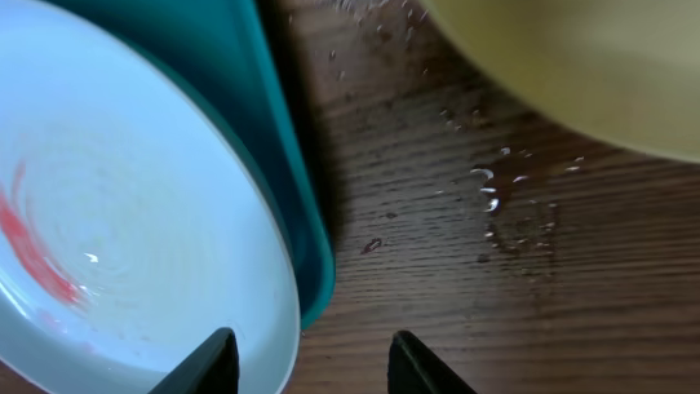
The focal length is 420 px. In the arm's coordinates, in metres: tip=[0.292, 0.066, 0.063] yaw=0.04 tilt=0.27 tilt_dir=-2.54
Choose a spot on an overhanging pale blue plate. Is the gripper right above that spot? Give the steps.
Overhanging pale blue plate: at (71, 189)
Spot straight below the gripper: (356, 193)
Gap right in the picture ≈ -0.114 m
Gap up in the picture ≈ -0.008 m
Picture right, in the arm's axes = (cos(yaw), sin(yaw)) = (cos(0.04), sin(0.04)) = (0.999, 0.040)
Picture up, in the arm's axes = (-sin(yaw), cos(yaw)) = (-0.040, 0.999)
Move = gap right × picture right + gap up × picture up = -0.114 × (0.999, 0.040) + (-0.008) × (-0.040, 0.999) = (-0.114, -0.013) m
New position = tip + move = (0.292, 0.066) + (-0.114, -0.013) = (0.178, 0.053) m
Length of the move = √((-0.114)² + (-0.013)²) = 0.115 m
Lined up (within 0.02 m)? 0.115 ≥ 0.02, so no
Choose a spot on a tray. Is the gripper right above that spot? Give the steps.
Tray: at (287, 162)
Spot straight below the gripper: (356, 193)
Gap right in the picture ≈ -0.023 m
Gap up in the picture ≈ 0.014 m
Picture right, in the arm's axes = (cos(yaw), sin(yaw)) = (cos(0.04), sin(0.04)) = (0.999, 0.040)
Picture up, in the arm's axes = (-sin(yaw), cos(yaw)) = (-0.040, 0.999)
Move = gap right × picture right + gap up × picture up = -0.023 × (0.999, 0.040) + 0.014 × (-0.040, 0.999) = (-0.024, 0.013) m
New position = tip + move = (0.292, 0.066) + (-0.024, 0.013) = (0.268, 0.079) m
Length of the move = √((-0.024)² + 0.013²) = 0.027 m
Lined up (within 0.02 m)? 0.027 ≥ 0.02, so no
